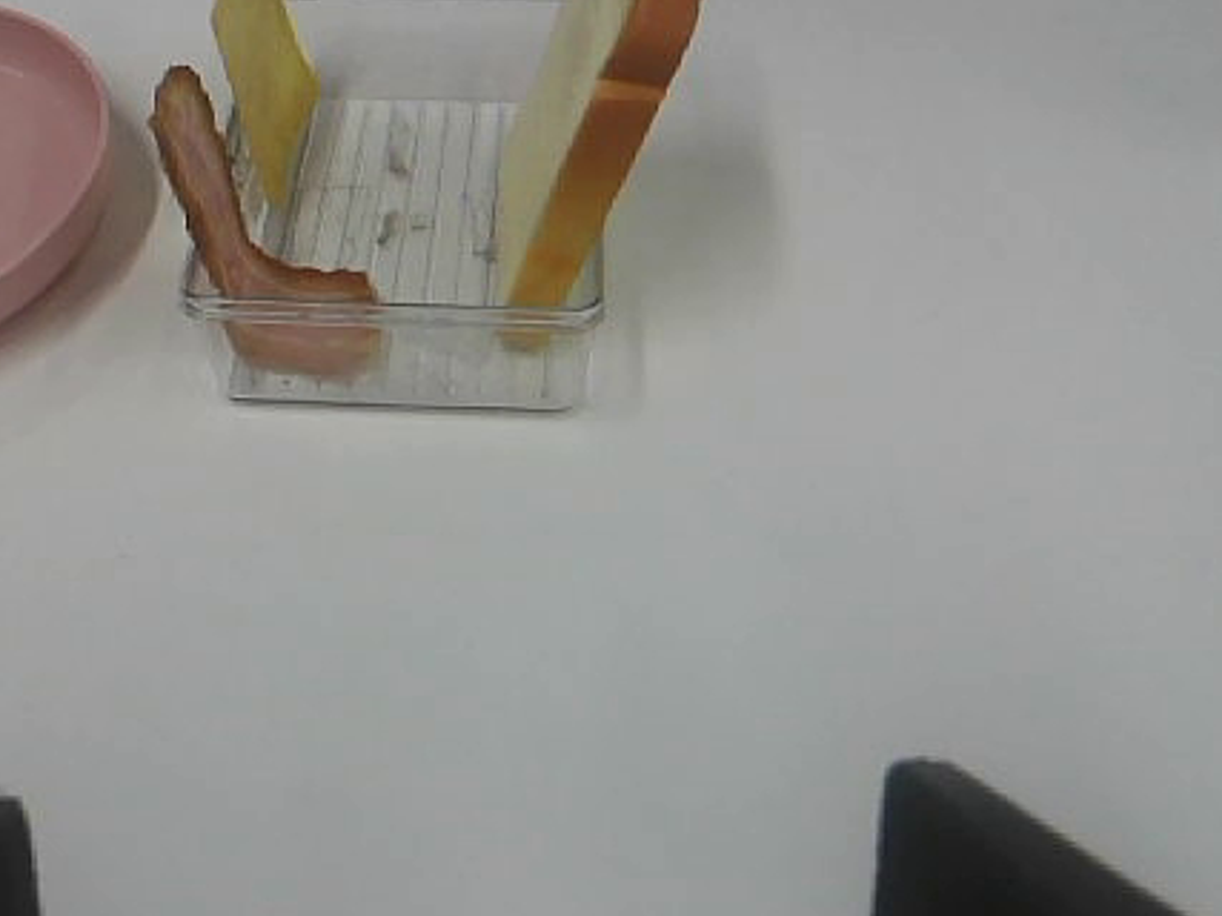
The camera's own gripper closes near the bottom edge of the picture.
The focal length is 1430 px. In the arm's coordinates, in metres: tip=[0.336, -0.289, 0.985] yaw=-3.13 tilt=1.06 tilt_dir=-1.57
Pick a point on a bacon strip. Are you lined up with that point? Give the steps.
Bacon strip: pixel (324, 344)
Where the gripper would land if lowered straight down: below the image
Offset right in the image ≈ -0.025 m
Offset up in the image ≈ 0.277 m
Image right, in the arm's axes = (cos(yaw), sin(yaw)) = (cos(-3.13), sin(-3.13)) = (-1.000, -0.012)
Image up, in the arm's axes = (-sin(yaw), cos(yaw)) = (0.012, -1.000)
Move = offset right × image right + offset up × image up = -0.025 × (-1.000, -0.012) + 0.277 × (0.012, -1.000) = (0.028, -0.277) m
Target = tip + move = (0.336, -0.289) + (0.028, -0.277) = (0.364, -0.566) m
Distance to move = √(0.028² + (-0.277)²) = 0.278 m
Lined up (within 0.02 m)? 0.278 ≥ 0.02, so no
